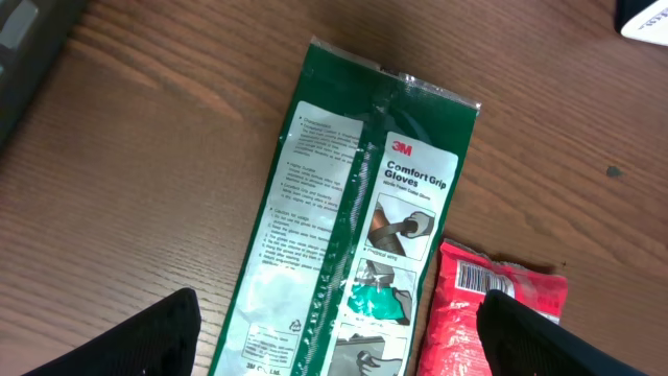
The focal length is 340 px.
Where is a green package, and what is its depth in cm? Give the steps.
Pixel: (374, 137)
Endpoints: (260, 206), (430, 257)
Apparent span = √((430 - 260)² + (257 - 206)²) = 177 px
Physical span ≈ 13.0 cm
Depth = focal length × physical span / apparent span = 340 × 13.0 / 177 = 25.0 cm
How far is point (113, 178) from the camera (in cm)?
22.7
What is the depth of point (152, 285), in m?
0.228
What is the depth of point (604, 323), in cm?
29.2
